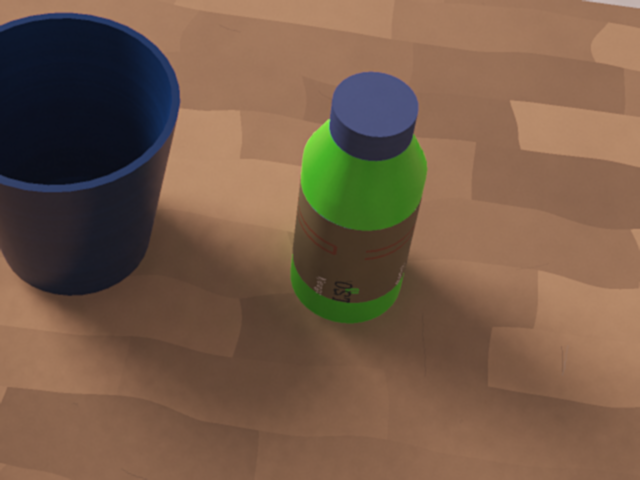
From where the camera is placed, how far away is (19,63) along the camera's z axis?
49.9 cm

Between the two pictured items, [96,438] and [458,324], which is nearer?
[96,438]

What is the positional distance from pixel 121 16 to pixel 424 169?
0.206 meters

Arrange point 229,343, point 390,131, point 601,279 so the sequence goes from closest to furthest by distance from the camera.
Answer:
point 390,131
point 229,343
point 601,279

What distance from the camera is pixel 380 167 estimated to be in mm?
454

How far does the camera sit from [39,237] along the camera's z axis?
0.474 m

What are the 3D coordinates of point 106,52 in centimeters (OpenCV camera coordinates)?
(-8.2, -7.2, 50.1)

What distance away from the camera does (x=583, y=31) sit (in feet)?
2.068

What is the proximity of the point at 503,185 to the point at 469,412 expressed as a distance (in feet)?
0.377

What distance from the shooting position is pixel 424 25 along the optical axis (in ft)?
2.047

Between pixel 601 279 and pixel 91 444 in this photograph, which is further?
pixel 601 279

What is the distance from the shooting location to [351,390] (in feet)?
1.652

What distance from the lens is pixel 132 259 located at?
51.6cm

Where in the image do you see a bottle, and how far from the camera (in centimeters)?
(358,200), 46.0 centimeters

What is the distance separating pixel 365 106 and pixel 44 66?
137 millimetres

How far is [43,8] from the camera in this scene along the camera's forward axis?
61.0 centimetres

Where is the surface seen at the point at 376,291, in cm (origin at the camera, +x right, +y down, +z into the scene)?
(2.2, 2.0, 50.6)

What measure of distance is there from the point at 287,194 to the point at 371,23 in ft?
0.369
